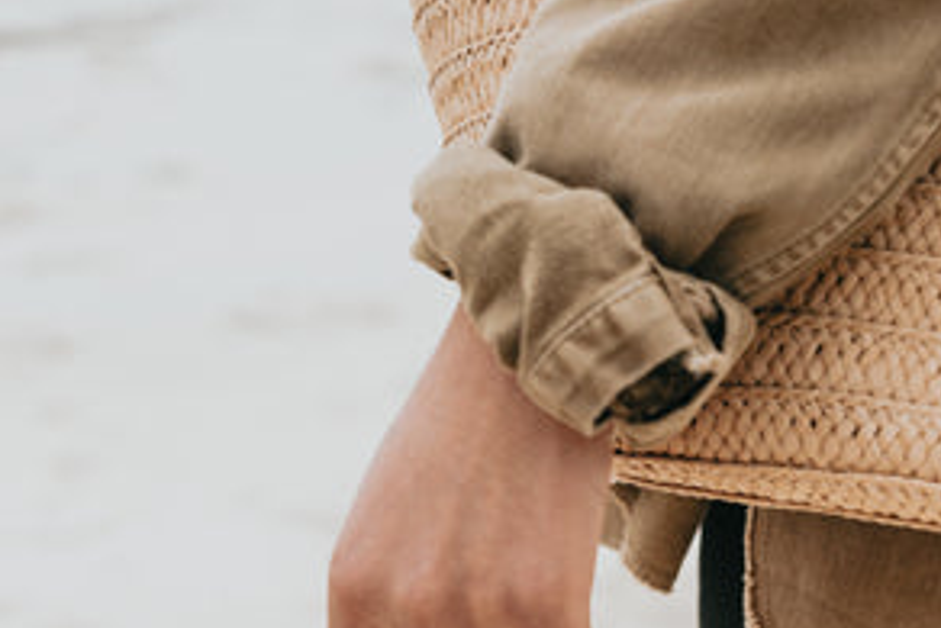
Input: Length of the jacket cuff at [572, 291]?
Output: 107 millimeters.
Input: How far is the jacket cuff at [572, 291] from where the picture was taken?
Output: 1067 millimeters.
